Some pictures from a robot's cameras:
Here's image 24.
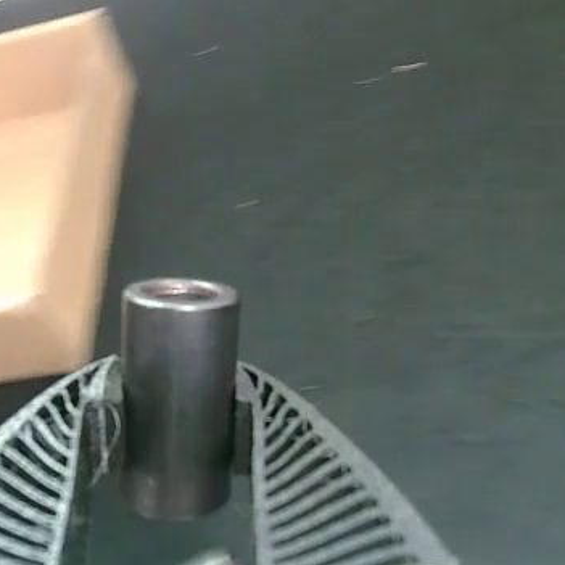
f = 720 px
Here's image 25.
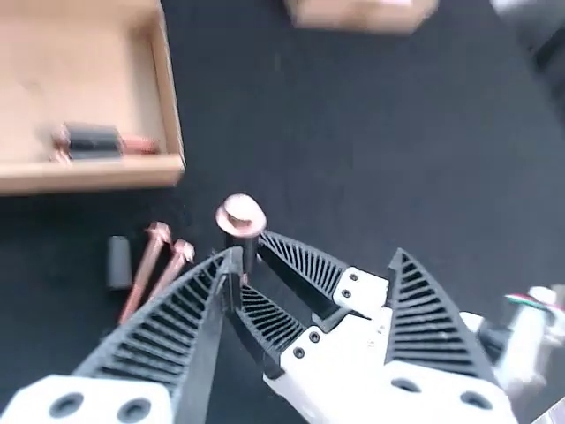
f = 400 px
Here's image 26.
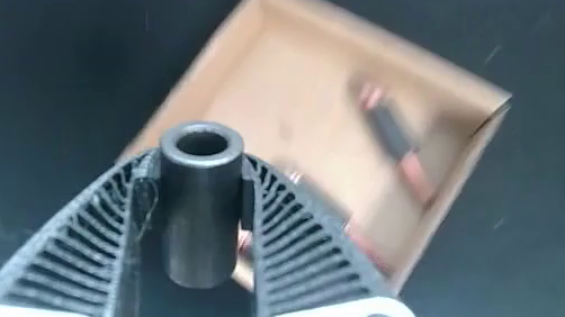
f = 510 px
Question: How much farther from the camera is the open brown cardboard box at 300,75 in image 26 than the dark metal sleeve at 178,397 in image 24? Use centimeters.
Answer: 24.3 cm

